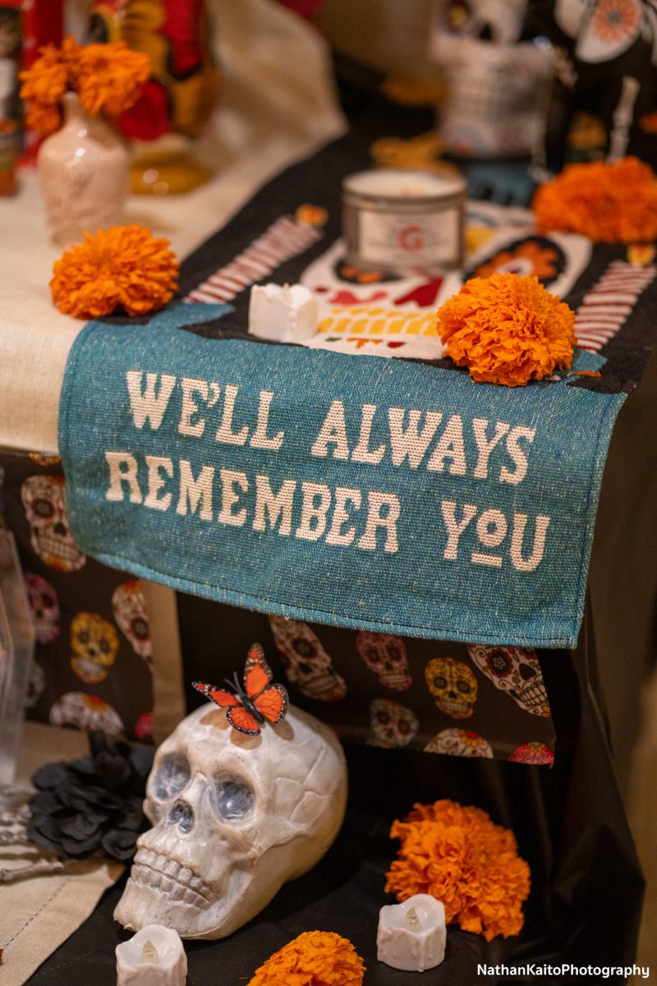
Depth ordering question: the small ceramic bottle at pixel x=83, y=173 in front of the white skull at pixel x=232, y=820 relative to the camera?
No.
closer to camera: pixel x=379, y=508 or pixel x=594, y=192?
Pixel x=379, y=508.
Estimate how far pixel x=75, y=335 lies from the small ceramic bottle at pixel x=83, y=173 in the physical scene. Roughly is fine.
0.16 m.
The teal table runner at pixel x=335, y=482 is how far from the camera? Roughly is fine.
1.08 m.
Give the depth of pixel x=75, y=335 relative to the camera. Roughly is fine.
1.15 m.
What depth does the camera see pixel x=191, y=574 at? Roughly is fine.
1.12 m.
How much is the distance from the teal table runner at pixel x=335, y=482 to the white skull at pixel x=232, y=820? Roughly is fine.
0.22 m.
